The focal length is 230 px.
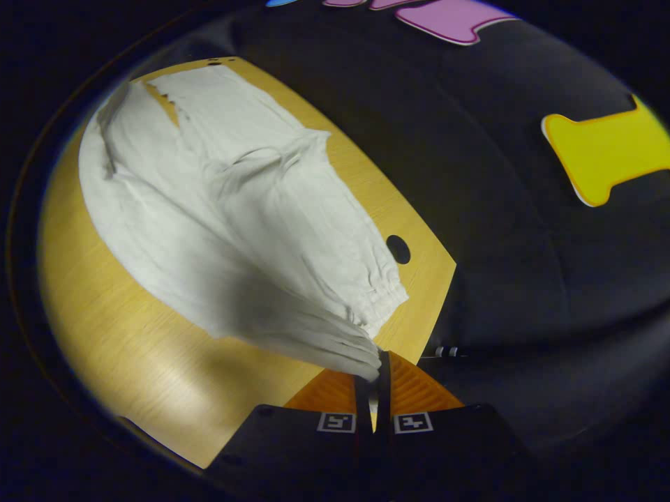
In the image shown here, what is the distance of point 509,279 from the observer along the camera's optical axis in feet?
1.143

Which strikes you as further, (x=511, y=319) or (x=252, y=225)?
(x=511, y=319)

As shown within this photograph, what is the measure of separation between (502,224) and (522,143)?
0.551 feet

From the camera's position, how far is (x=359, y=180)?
0.392 m

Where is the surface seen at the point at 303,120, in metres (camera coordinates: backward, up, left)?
(-0.382, 0.300, 0.075)

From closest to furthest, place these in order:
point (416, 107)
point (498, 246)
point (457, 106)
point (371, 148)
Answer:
point (457, 106), point (416, 107), point (498, 246), point (371, 148)

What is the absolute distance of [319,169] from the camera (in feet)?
1.100

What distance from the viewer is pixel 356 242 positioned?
315mm

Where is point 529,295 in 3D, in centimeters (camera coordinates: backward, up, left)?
(-31.5, -10.2, -38.8)

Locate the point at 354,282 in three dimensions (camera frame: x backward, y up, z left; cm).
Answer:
(-28.0, -4.5, -2.5)

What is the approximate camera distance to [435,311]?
0.343 metres

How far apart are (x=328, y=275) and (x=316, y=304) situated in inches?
1.73

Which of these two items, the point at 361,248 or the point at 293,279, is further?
the point at 361,248

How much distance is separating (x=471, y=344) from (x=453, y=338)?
0.185 feet

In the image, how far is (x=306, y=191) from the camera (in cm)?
30.5

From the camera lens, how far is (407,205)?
43.3 centimetres

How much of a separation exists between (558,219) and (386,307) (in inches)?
12.53

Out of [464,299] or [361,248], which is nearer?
[361,248]

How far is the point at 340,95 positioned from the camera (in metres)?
0.333

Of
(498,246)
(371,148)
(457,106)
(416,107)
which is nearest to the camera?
(457,106)

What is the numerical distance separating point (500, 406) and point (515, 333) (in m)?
0.200

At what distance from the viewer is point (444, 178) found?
0.329 meters
